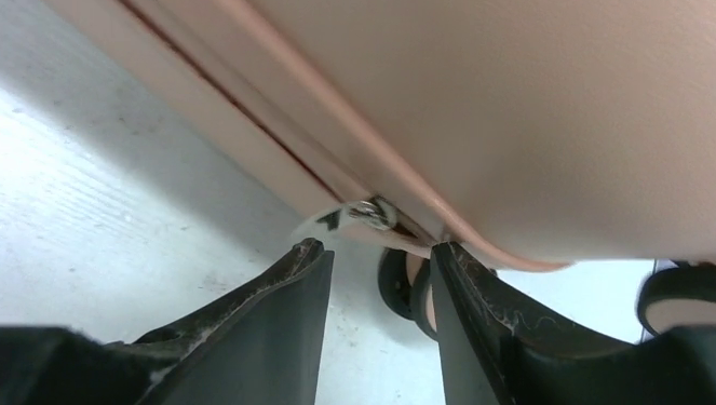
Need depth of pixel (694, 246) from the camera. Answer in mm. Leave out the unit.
106
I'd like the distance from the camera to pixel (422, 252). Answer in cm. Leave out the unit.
15.6
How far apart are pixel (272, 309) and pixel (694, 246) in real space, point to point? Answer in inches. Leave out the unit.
3.9
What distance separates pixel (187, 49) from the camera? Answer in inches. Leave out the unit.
4.6
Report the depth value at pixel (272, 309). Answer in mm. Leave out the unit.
88
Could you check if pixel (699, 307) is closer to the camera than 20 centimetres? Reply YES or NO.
YES
